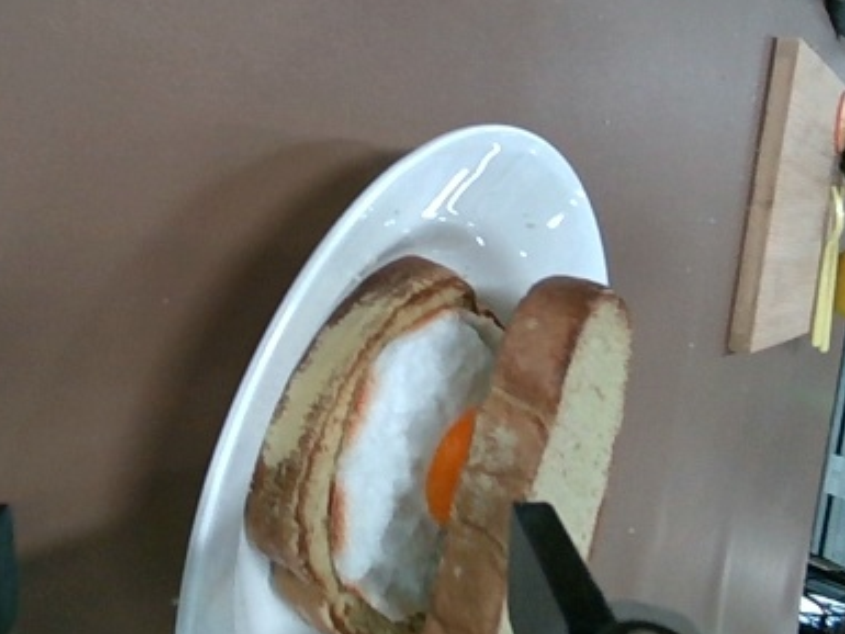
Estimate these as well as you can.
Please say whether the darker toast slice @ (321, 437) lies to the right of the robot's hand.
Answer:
Yep
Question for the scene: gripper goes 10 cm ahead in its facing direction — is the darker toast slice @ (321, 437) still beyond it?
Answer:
Nope
